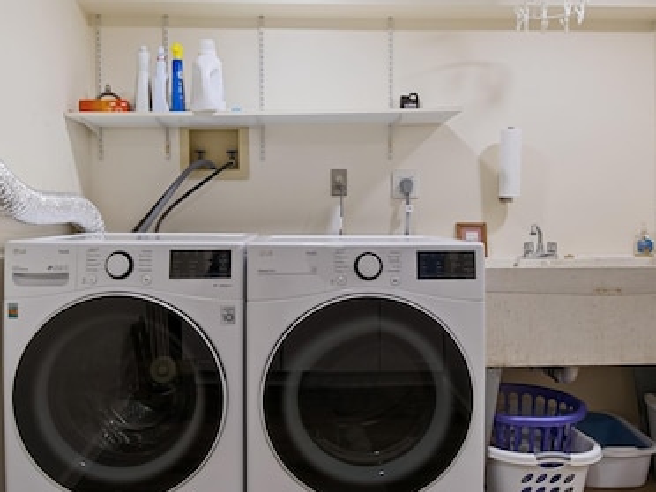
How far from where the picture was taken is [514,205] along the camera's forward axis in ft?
8.30

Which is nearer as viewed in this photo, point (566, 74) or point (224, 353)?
point (224, 353)

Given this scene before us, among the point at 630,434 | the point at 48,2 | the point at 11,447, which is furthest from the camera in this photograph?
the point at 630,434

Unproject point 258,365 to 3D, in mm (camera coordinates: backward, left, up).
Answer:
(-1557, 201, -341)

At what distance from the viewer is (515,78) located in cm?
250

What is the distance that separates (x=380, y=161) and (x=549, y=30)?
985 millimetres

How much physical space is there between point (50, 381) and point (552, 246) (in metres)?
2.08

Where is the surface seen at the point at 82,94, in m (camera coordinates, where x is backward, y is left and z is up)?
(-2.25, 1.04, 0.64)

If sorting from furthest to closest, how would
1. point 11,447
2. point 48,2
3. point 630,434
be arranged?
point 630,434
point 48,2
point 11,447

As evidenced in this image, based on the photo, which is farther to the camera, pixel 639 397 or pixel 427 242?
pixel 639 397

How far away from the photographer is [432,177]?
2492mm

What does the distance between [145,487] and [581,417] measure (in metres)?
1.51

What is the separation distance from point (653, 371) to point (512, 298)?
1030mm

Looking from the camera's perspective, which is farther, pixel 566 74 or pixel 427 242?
pixel 566 74

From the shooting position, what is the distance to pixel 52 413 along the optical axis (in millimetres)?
1541

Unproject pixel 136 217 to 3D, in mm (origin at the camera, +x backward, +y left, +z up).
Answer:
(-2423, 864, 129)

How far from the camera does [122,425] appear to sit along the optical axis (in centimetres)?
158

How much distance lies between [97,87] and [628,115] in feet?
7.92

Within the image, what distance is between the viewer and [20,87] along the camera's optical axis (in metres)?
1.70

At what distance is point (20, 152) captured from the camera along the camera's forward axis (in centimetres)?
171

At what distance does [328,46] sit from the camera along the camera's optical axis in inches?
96.2

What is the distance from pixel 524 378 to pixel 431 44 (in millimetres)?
1560

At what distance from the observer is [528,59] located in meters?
2.50
